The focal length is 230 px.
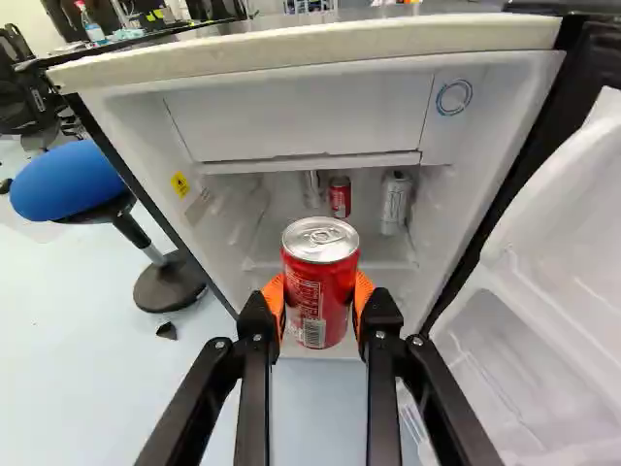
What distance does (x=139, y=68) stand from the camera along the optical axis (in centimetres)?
19.9

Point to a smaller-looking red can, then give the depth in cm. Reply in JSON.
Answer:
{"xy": [340, 197], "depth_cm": 57.2}

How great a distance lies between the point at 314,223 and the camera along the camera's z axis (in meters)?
0.142

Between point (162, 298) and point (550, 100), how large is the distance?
1085mm

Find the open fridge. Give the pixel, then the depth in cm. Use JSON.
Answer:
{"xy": [292, 53], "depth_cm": 18.5}

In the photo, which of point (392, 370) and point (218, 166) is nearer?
point (392, 370)

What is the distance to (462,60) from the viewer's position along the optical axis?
0.181 m

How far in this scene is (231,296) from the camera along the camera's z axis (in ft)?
1.614

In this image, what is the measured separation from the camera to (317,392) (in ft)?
2.290

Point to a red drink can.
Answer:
(319, 267)

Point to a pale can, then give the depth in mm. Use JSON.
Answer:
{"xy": [395, 203], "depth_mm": 492}

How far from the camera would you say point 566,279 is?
18.0cm

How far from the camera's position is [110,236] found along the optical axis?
1.308 m

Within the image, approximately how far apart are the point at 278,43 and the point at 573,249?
0.278 metres

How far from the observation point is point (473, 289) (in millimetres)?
235

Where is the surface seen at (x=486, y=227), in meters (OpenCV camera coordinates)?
(0.208, -0.019, 0.289)

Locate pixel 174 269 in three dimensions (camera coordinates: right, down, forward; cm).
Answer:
(-59.7, 11.0, 94.8)

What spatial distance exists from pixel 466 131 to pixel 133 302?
1248 millimetres

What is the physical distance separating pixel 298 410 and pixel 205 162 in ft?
2.277

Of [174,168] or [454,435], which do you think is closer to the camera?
[454,435]

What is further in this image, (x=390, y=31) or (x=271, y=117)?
(x=271, y=117)
